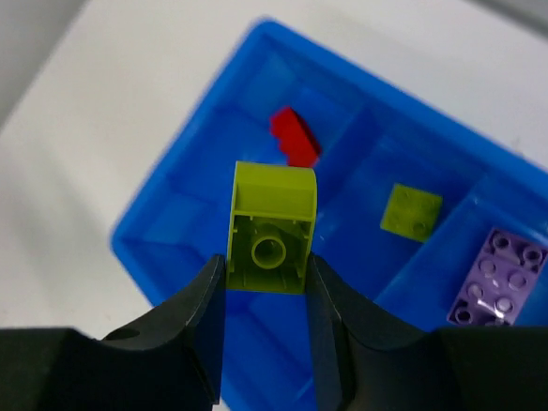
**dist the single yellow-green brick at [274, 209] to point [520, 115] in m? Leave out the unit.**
0.203

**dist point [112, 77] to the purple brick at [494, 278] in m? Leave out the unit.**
0.431

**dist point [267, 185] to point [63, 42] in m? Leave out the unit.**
0.494

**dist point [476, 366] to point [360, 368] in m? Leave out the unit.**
0.027

